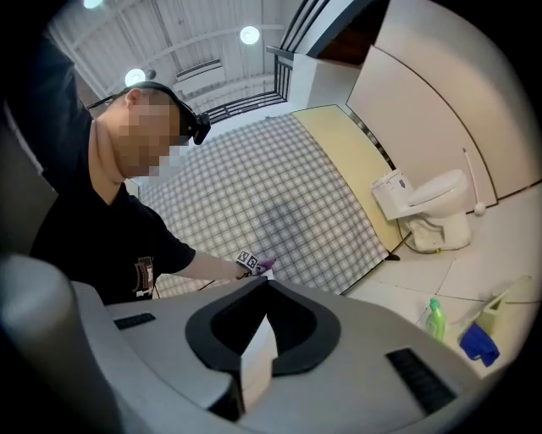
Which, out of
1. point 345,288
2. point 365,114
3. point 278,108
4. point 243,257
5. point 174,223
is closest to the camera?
point 243,257

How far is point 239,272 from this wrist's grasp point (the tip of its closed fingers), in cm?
53.4

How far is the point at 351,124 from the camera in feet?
3.92

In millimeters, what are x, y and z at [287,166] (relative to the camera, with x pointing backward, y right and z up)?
(-1040, 153, 416)

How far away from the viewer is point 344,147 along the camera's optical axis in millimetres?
1101

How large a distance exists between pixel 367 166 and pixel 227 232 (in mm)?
1427

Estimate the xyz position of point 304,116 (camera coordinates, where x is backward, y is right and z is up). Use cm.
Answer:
(-121.0, 39.6, 112.1)

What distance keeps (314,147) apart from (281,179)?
485mm

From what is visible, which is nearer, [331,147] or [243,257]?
[243,257]

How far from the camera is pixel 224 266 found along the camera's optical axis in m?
0.52

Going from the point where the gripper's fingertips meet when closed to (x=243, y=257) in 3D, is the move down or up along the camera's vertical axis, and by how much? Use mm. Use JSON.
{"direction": "down", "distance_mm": 151}

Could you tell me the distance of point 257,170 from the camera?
1029 millimetres

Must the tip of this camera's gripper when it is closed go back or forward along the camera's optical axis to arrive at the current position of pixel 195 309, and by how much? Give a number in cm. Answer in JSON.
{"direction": "back", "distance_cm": 5.2}

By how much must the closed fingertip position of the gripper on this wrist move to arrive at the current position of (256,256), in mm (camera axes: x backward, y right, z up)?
(-759, -86, -231)

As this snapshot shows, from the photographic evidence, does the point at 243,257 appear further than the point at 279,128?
No

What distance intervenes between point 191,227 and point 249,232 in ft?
1.56

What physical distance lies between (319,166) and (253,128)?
767 millimetres

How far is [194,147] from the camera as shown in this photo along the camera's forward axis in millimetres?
1119

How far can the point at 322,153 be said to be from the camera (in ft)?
3.54

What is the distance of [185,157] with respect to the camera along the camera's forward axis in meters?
1.09

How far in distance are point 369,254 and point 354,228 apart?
10.04 inches

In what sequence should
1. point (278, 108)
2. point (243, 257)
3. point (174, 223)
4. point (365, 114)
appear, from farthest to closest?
point (278, 108) > point (365, 114) > point (174, 223) > point (243, 257)

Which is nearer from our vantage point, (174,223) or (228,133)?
(174,223)

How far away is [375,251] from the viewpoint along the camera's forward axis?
2.810 ft

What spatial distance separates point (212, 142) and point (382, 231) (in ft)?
5.83

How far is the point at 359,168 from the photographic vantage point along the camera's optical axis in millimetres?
1043

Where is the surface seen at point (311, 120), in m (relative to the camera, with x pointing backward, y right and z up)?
(-1.194, 0.463, 1.052)
